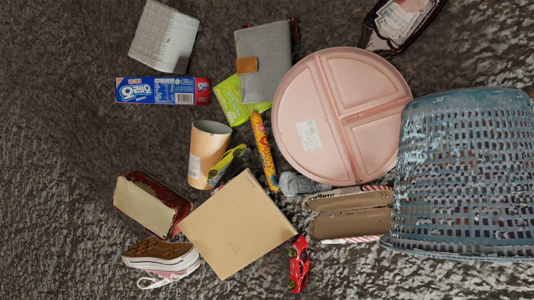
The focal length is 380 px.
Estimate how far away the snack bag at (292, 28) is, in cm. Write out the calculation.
Edges: (244, 27), (297, 19)
Physical size: about 9.6 cm
Size in the image = sqrt((297 - 244)^2 + (27 - 19)^2) = 54 px
Depth = focal length * physical size / size in the image = 380 * 9.6 / 54 = 67.6 cm
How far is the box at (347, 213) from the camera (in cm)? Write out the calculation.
Edges: (302, 206), (393, 199)
Physical size: about 15.0 cm
Size in the image = sqrt((393 - 302)^2 + (206 - 199)^2) = 91 px
Depth = focal length * physical size / size in the image = 380 * 15.0 / 91 = 62.6 cm
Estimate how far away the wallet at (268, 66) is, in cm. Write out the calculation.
Edges: (263, 24), (263, 102)
Physical size: about 13.3 cm
Size in the image = 102 - 24 = 78 px
Depth = focal length * physical size / size in the image = 380 * 13.3 / 78 = 64.8 cm
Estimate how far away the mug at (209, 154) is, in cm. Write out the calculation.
Edges: (212, 120), (205, 190)
Physical size: about 13.7 cm
Size in the image = sqrt((212 - 205)^2 + (190 - 120)^2) = 70 px
Depth = focal length * physical size / size in the image = 380 * 13.7 / 70 = 74.4 cm
